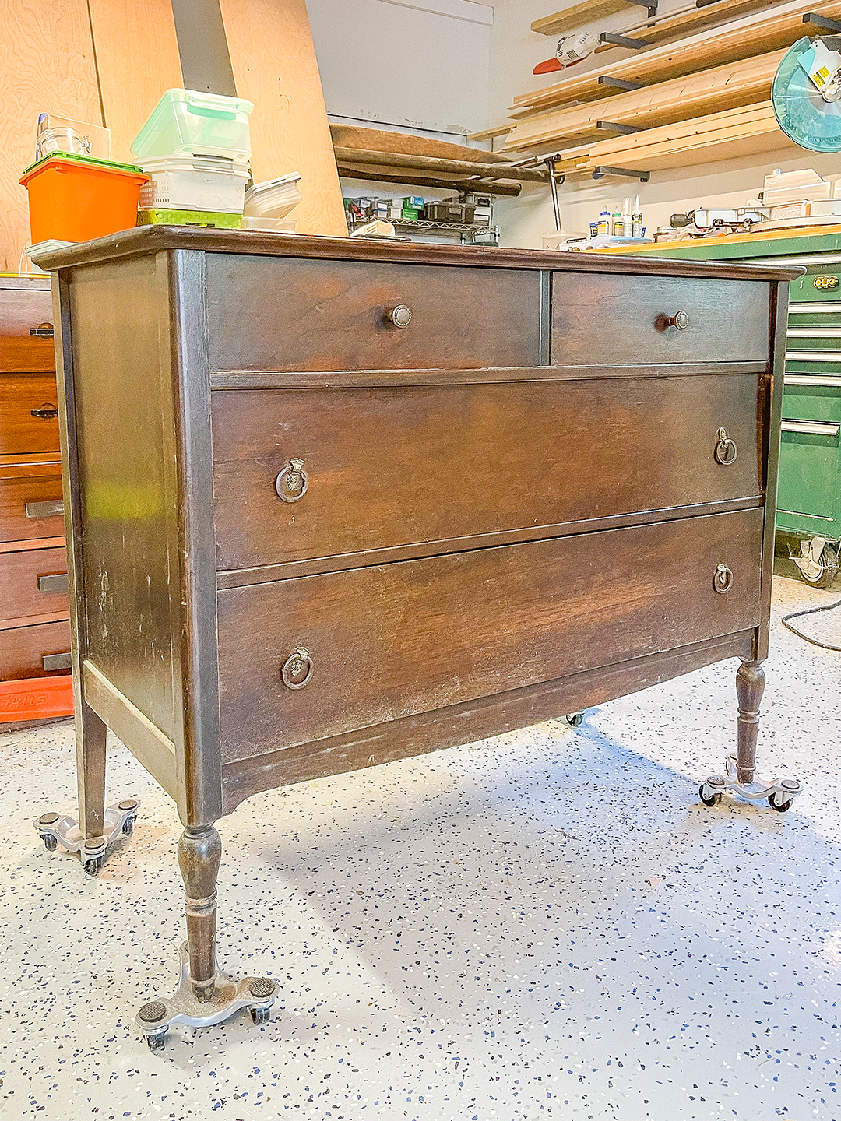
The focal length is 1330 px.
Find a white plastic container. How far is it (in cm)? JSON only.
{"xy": [194, 184], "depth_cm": 207.6}
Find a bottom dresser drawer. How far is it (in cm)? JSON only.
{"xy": [473, 626], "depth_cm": 188.6}
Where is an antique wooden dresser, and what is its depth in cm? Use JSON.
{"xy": [392, 508], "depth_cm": 177.8}
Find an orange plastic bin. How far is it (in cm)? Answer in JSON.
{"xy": [81, 198], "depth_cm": 228.9}
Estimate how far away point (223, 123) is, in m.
2.080
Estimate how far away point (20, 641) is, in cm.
263.7
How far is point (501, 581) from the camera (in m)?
1.904
